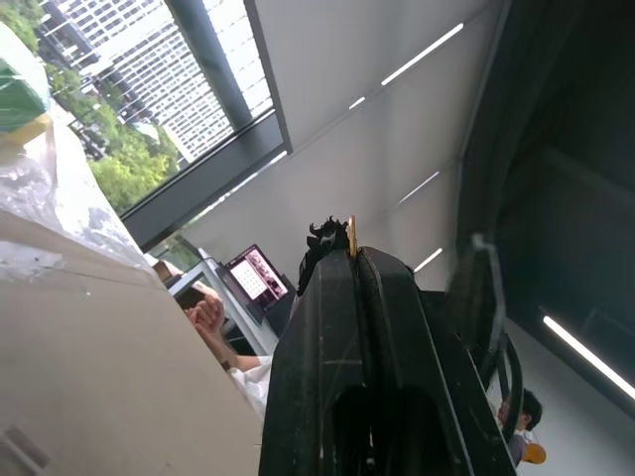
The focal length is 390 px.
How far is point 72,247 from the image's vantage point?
350 mm

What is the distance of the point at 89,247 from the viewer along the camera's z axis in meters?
0.385

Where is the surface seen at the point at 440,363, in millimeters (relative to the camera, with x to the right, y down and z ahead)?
(18, 19, 60)

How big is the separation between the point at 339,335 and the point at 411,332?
0.012 metres

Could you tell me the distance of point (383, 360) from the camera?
0.062 m

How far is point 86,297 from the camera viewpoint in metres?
0.320

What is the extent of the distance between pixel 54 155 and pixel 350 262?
1.453 ft

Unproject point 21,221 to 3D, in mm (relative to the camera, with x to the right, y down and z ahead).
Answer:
(-237, -15, 297)

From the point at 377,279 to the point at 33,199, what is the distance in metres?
0.370

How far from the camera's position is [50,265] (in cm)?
29.8

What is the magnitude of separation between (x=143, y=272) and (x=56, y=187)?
0.528 ft

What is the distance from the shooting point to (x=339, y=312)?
2.65 inches

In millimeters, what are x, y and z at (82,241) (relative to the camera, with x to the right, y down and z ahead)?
(-239, 1, 379)

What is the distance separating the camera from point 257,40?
1160 mm

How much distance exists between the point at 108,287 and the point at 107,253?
0.063 m

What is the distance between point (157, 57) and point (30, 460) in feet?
5.712

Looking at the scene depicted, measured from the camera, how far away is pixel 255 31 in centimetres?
113.2

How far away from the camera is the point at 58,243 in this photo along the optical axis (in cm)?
32.9
